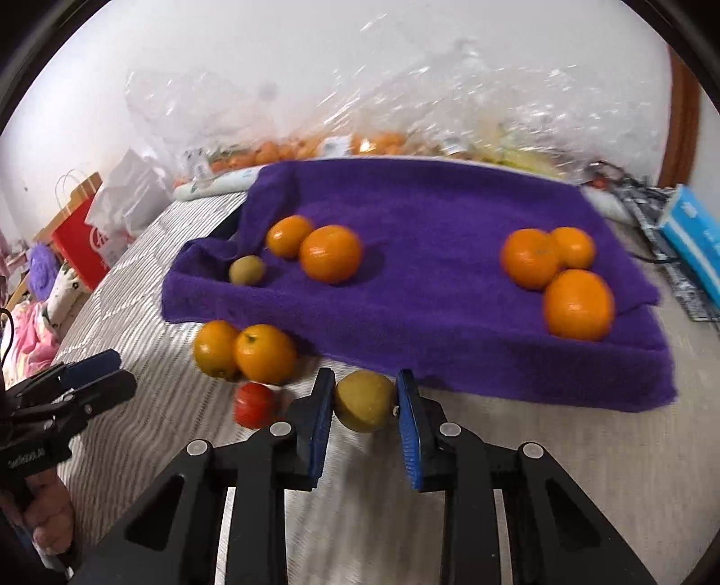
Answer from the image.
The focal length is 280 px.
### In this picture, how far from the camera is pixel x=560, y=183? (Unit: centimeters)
Approximately 20.8 centimeters.

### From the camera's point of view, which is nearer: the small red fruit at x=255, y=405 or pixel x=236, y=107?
The small red fruit at x=255, y=405.

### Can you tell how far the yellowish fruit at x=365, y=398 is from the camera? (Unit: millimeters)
Approximately 102 millimeters.

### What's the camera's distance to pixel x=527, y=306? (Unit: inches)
Approximately 6.1 inches.

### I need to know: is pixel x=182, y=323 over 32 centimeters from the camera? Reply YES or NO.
NO.

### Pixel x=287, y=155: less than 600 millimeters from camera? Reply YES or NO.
YES.

